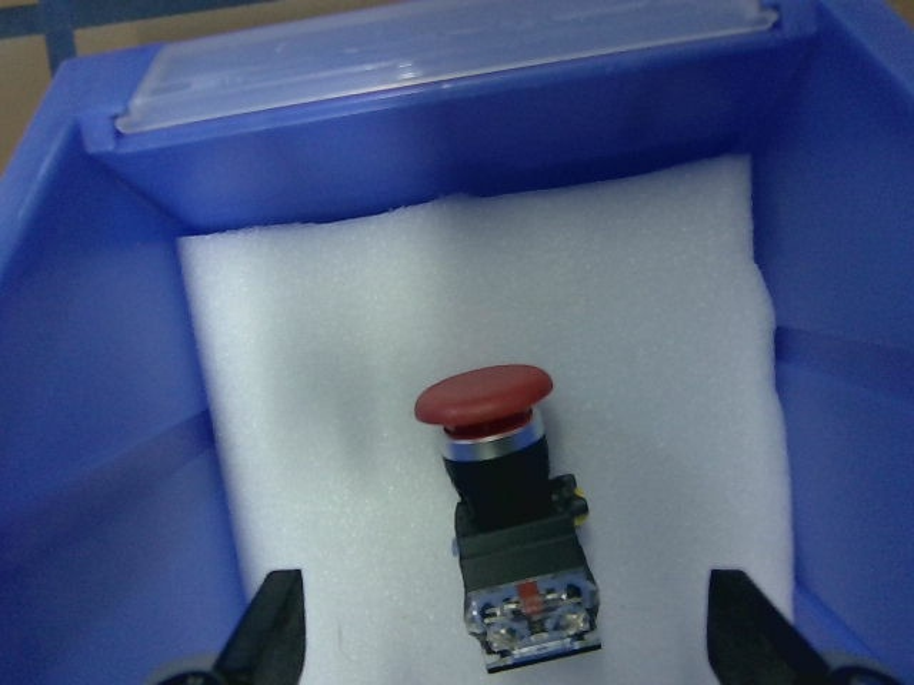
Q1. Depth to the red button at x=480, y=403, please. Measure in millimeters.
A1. Its depth is about 167 mm.

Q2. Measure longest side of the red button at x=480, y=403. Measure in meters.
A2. Best guess, 0.036 m.

